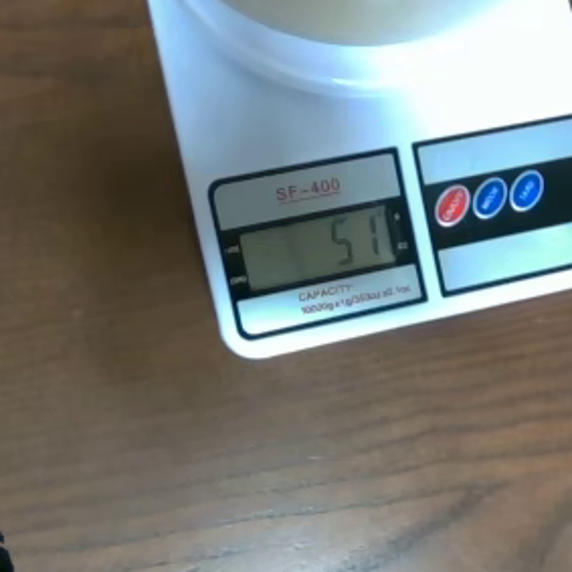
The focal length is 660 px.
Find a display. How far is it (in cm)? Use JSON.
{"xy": [308, 249], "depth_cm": 22.5}
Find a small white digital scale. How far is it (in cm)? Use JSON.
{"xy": [399, 176], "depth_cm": 23.0}
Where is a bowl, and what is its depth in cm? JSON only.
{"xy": [336, 7], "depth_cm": 16.0}
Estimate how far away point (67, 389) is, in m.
0.230
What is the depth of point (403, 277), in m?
0.231
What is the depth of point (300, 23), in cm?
17.5
